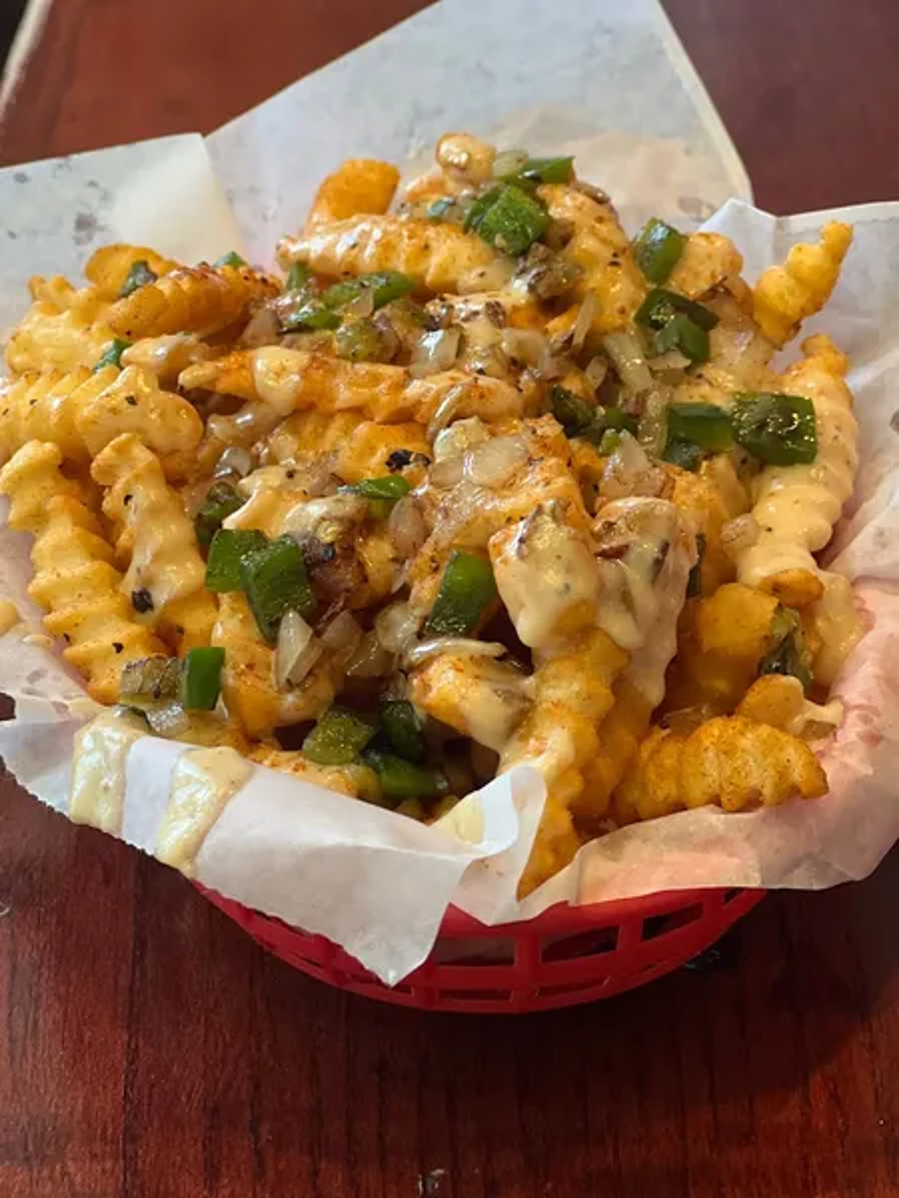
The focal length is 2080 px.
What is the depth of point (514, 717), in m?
0.461
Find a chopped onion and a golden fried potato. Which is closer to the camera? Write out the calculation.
Chopped onion: at (452, 649), depth ≈ 47.3 cm
Golden fried potato: at (400, 252), depth ≈ 57.6 cm
Comparison: 47.3 < 57.6
Closer: chopped onion
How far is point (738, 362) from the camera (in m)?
0.566
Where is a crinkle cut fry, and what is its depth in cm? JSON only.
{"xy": [352, 386], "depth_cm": 53.2}
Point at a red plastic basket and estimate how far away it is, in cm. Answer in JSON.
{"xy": [522, 953], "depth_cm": 46.0}
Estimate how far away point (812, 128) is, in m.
0.778
